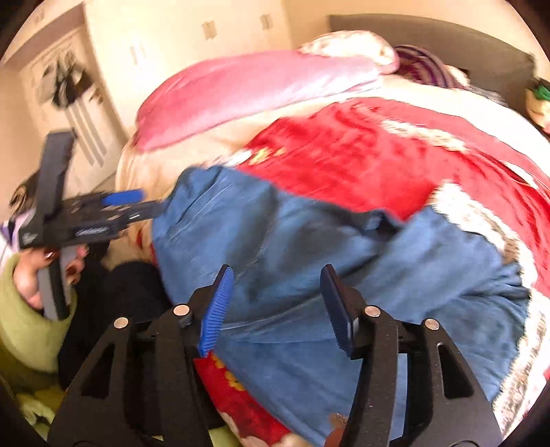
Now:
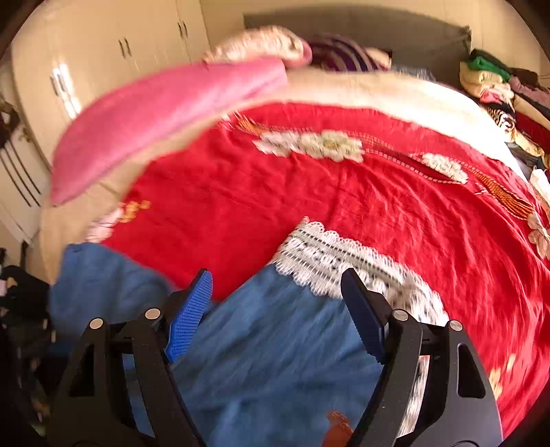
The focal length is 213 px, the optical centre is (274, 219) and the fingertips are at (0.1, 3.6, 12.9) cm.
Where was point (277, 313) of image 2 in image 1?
[445, 236]
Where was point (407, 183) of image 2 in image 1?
[500, 178]
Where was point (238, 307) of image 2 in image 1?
[418, 229]
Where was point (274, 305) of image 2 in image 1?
[440, 231]
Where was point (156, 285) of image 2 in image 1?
[320, 210]
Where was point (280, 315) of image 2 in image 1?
[448, 238]
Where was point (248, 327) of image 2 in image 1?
[428, 245]
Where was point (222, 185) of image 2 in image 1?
[366, 147]
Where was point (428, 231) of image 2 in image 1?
[516, 214]
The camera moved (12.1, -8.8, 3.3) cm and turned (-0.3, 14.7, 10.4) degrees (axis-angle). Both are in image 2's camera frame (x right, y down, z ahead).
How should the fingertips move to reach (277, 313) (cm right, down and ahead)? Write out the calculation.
Same point in image 1: (445, 236)
Lens distortion: too large to triangulate
Depth ≈ 16.6 cm
Right of the camera ≈ 0.2 cm
Down from the camera ≈ 7.8 cm
Offset = (right, down, depth) - fingertips = (0.2, 7.8, 16.6) - (0.1, 3.6, 12.9) = (0.1, 4.2, 3.7) cm
Would the fingertips close on that exact spot? no
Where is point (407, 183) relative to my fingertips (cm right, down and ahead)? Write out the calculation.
Same point in image 1: (500, 178)
Lens distortion: too large to triangulate
Depth ≈ 26.7 cm
Right of the camera ≈ 19.7 cm
Down from the camera ≈ -5.4 cm
Offset = (right, down, depth) - fingertips = (19.7, -5.4, 26.7) - (0.1, 3.6, 12.9) = (19.6, -9.0, 13.8) cm
Would the fingertips close on that exact spot? no
